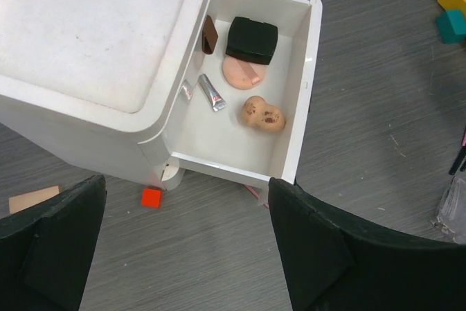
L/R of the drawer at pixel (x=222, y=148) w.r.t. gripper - right
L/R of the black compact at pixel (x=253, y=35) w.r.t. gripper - right
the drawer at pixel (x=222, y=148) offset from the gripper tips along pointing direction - 16.2 cm
